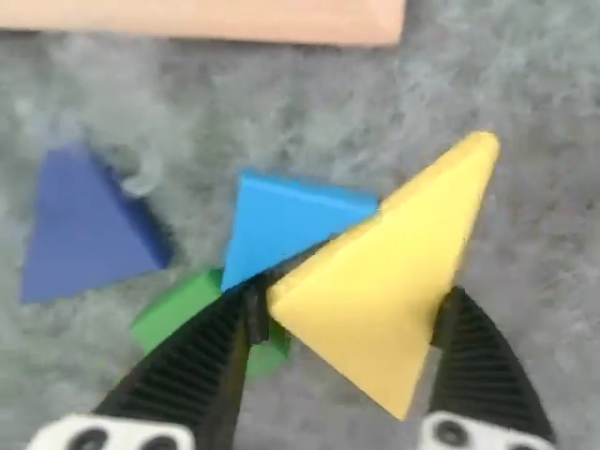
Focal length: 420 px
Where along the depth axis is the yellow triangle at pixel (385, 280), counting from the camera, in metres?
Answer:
Around 0.113 metres
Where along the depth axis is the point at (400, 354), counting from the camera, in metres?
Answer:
Around 0.125 metres
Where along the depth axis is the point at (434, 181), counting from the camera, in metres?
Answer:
Around 0.104 metres
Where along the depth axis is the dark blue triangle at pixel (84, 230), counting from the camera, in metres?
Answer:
Around 0.114 metres
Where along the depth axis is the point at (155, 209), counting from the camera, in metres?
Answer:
Around 0.116 metres
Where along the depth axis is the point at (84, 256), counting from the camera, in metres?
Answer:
Around 0.117 metres
